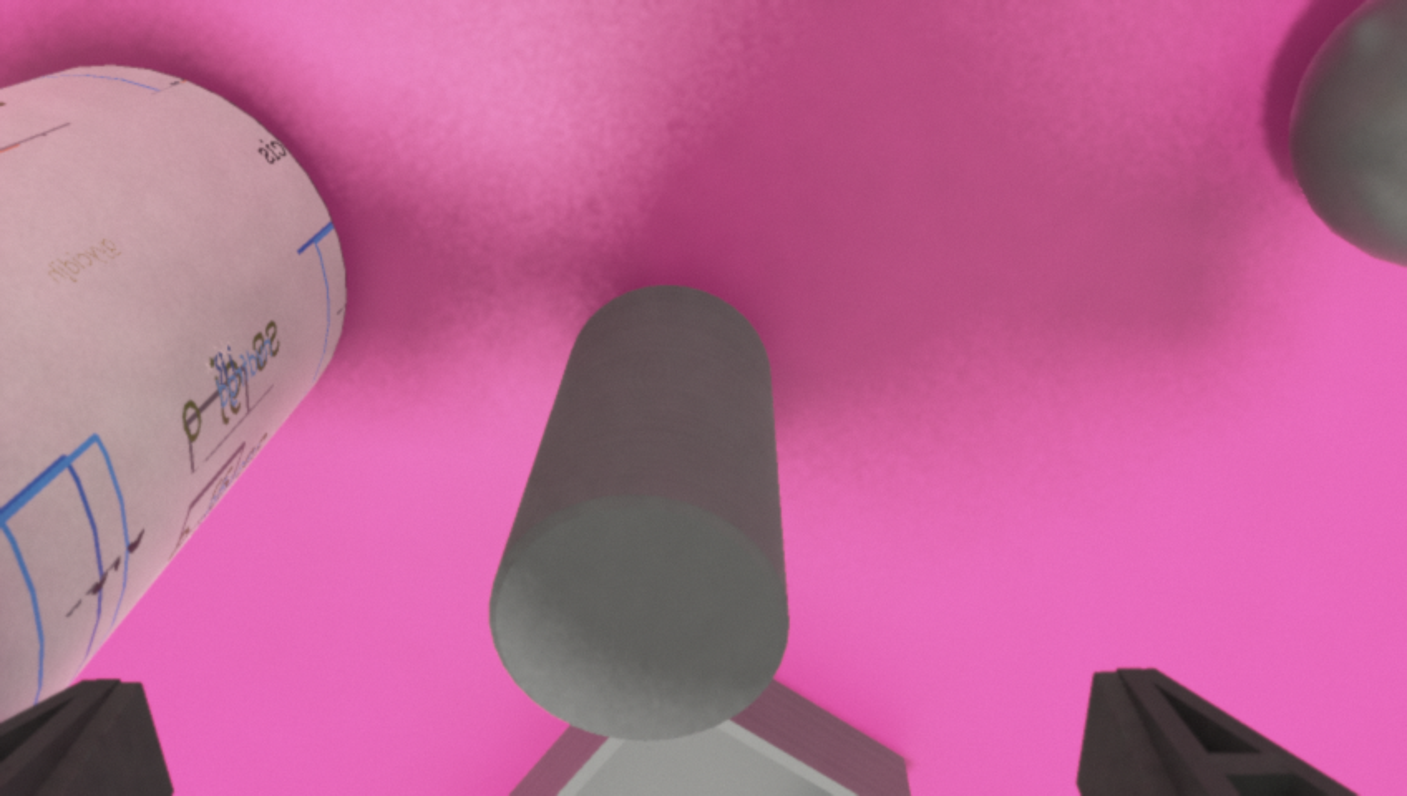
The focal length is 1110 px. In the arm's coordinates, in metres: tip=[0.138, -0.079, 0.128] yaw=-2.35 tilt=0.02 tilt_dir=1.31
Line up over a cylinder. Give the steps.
Cylinder: at (651, 526)
Where the gripper would land: (644, 531)
Gap right in the image ~ 0.001 m
Gap up in the image ~ 0.001 m
Image right, in the arm's axes = (cos(yaw), sin(yaw)) = (cos(-2.35), sin(-2.35)) = (-0.703, -0.711)
Image up, in the arm's axes = (-sin(yaw), cos(yaw)) = (0.711, -0.703)
Move = gap right * image right + gap up * image up = 0.001 * (-0.703, -0.711) + 0.001 * (0.711, -0.703) = (0.000, -0.001) m
Goal = tip + move = (0.138, -0.079) + (0.000, -0.001) = (0.138, -0.080) m
Distance to move = sqrt(0.000**2 + (-0.001)**2) = 0.001 m
Lined up to begin with (within 0.02 m)? 0.001 < 0.02, so yes
